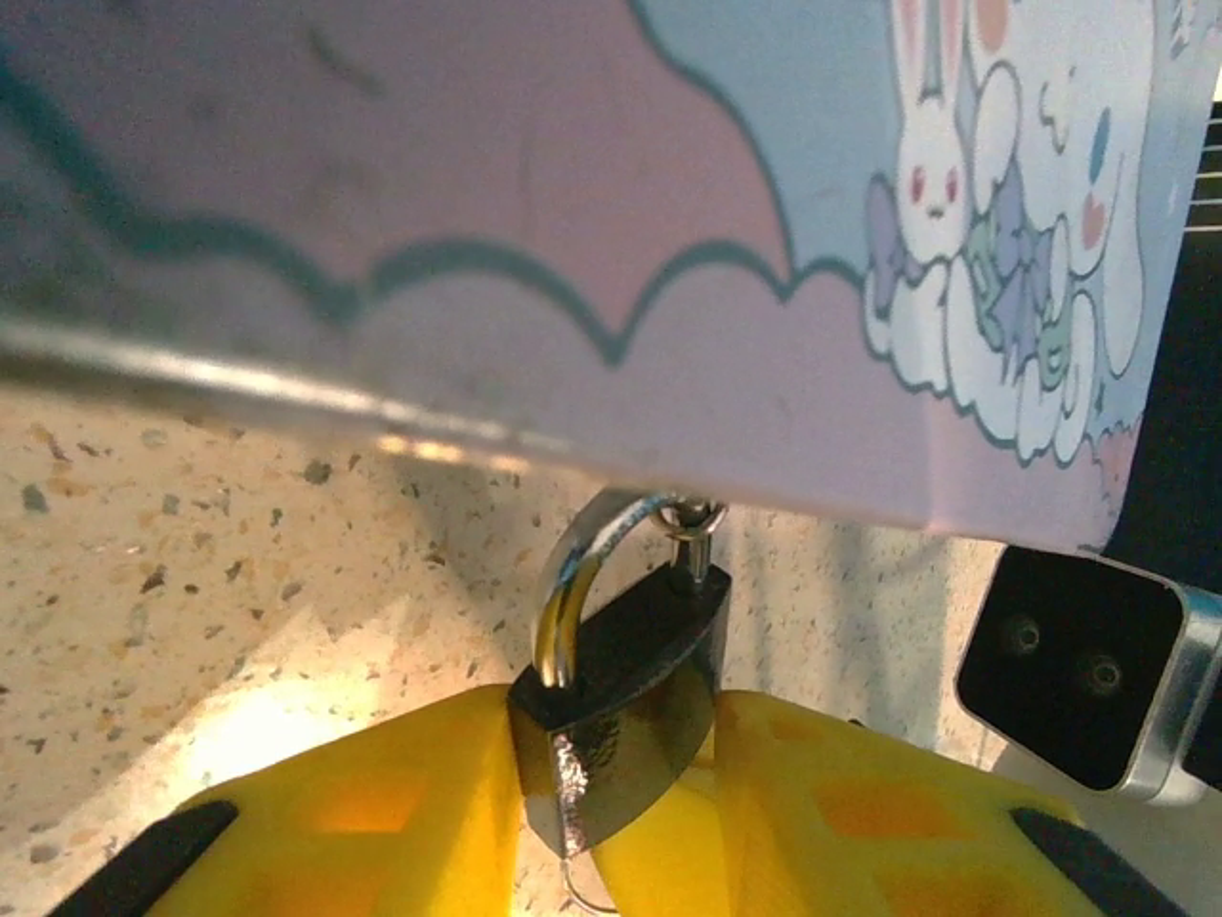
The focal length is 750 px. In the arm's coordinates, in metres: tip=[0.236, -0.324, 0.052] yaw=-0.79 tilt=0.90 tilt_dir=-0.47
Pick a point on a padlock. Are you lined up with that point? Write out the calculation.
Padlock: pixel (619, 698)
Going straight down, the gripper lands at: (435, 637)
Gap right in the picture ≈ -0.006 m (as if seen from straight overhead; perspective puts the point's pixel right of the landing spot)
Gap up in the picture ≈ 0.010 m (as if seen from straight overhead; perspective puts the point's pixel below the landing spot)
Picture right, in the arm's axes = (cos(yaw), sin(yaw)) = (cos(-0.79), sin(-0.79)) = (0.704, -0.710)
Picture up, in the arm's axes = (-sin(yaw), cos(yaw)) = (0.710, 0.704)
Move = gap right × picture right + gap up × picture up = -0.006 × (0.704, -0.710) + 0.010 × (0.710, 0.704) = (0.003, 0.011) m
Goal = tip + move = (0.236, -0.324) + (0.003, 0.011) = (0.239, -0.313) m
Distance to move = √(0.003² + 0.011²) = 0.011 m
Lined up (within 0.02 m)? 0.011 < 0.02, so yes
